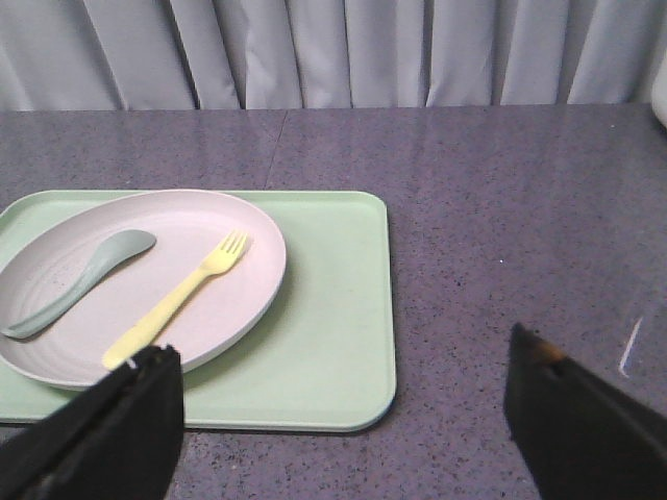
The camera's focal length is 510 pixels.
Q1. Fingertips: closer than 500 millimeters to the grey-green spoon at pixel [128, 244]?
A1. yep

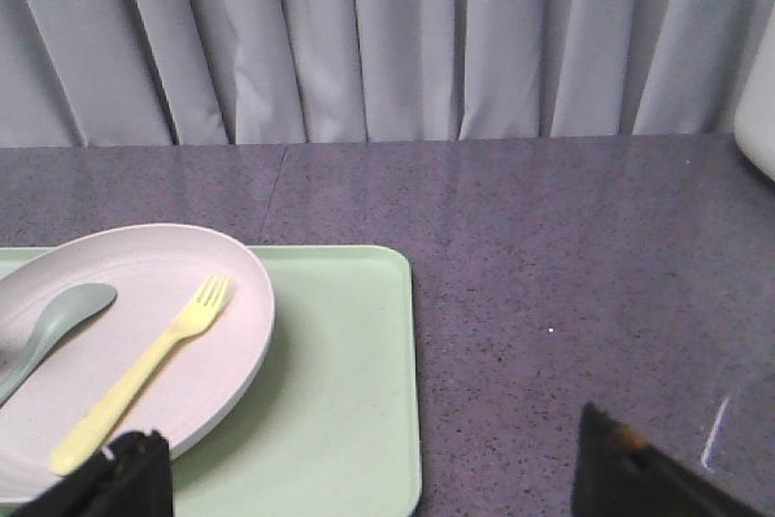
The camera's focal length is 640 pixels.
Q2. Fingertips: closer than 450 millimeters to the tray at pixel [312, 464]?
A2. yep

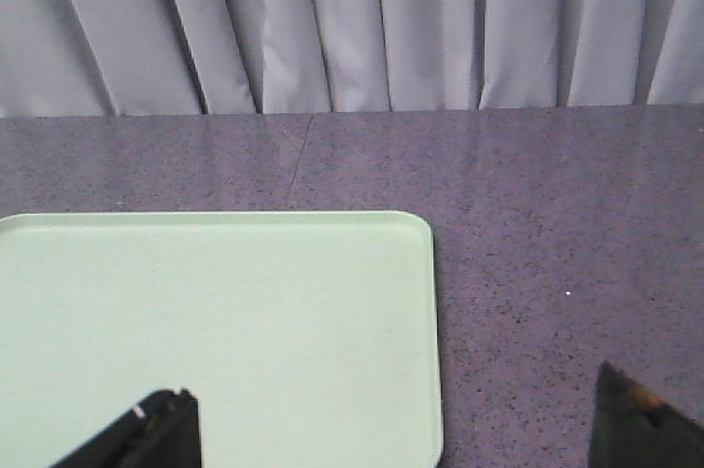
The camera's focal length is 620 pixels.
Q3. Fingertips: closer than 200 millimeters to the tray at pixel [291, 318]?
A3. nope

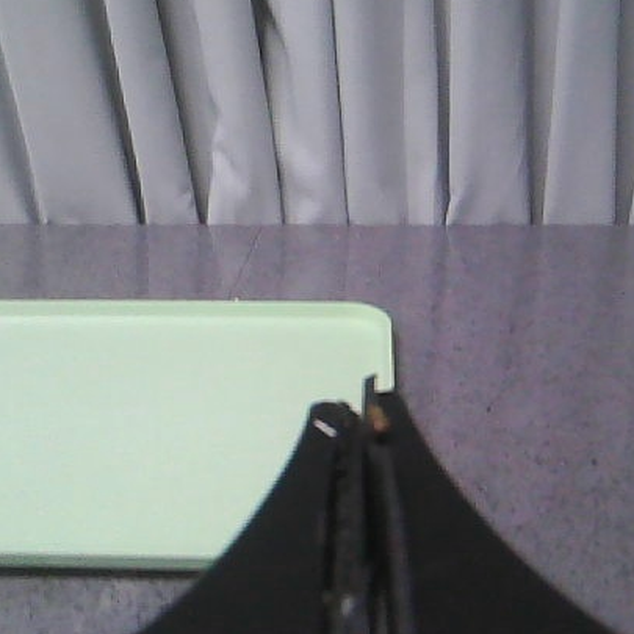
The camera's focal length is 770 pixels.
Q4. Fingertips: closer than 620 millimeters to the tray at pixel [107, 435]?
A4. yep

